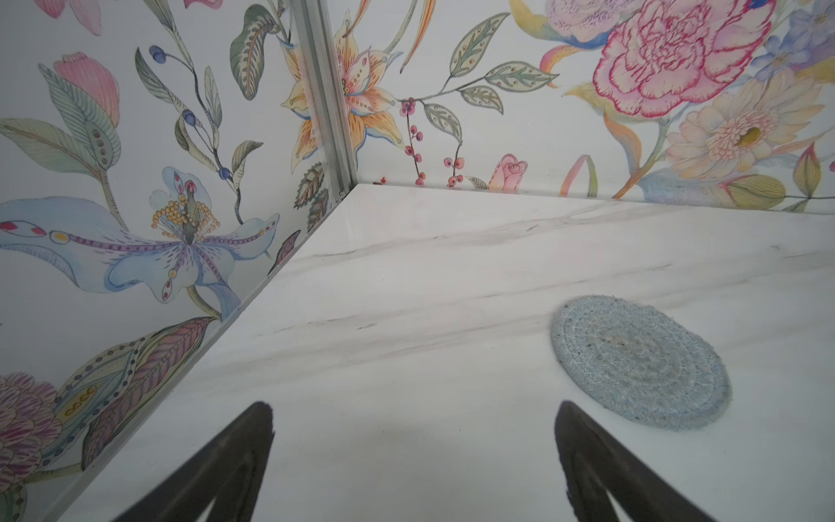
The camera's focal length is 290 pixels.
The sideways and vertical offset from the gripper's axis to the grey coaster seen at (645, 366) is 17.0 centimetres right and 7.6 centimetres down.
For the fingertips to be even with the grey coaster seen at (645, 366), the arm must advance 9.2 centimetres.
